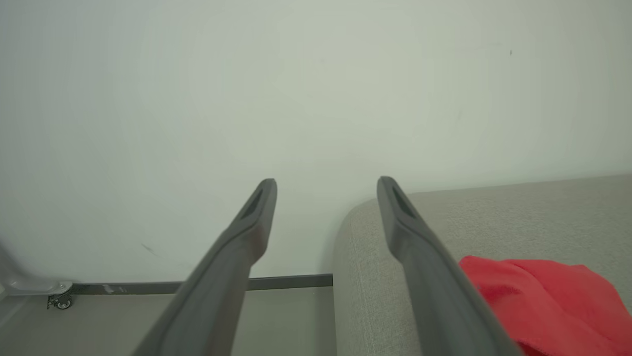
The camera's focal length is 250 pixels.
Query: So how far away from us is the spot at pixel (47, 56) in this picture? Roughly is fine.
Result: Estimated at 44 centimeters.
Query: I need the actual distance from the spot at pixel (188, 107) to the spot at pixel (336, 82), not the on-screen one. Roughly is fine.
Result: Around 28 centimeters.
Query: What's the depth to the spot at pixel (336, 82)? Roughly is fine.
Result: I'd say 44 centimeters.
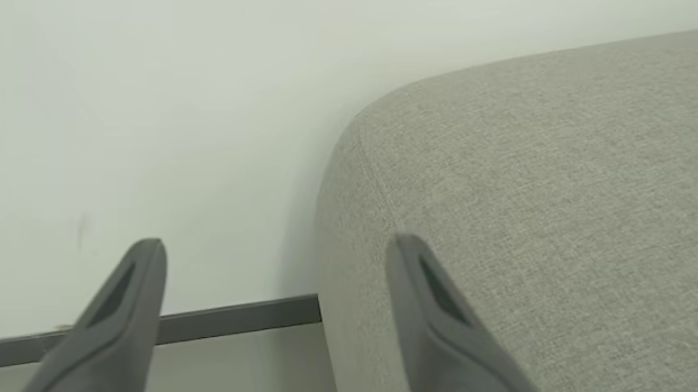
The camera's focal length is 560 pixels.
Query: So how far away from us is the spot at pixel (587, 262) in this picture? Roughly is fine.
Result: Estimated at 24 centimeters.
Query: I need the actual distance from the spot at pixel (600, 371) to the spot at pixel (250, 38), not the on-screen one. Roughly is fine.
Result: Around 34 centimeters.
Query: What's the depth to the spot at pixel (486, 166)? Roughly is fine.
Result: I'd say 30 centimeters.
